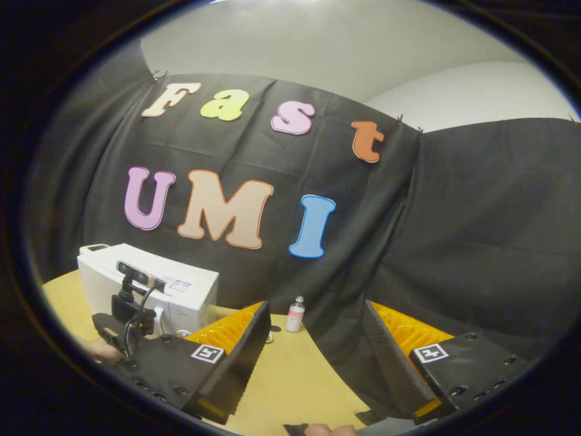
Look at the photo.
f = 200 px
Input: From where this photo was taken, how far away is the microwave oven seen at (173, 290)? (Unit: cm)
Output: 40.9 centimetres
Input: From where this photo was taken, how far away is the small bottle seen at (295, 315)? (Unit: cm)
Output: 70.6 centimetres
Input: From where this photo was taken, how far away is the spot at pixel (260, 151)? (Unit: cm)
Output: 80.6 centimetres
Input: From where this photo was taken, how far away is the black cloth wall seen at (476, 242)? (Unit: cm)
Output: 47.4 centimetres
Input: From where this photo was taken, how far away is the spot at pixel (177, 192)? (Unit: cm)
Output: 73.7 centimetres
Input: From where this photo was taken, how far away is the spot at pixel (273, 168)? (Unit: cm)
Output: 81.7 centimetres
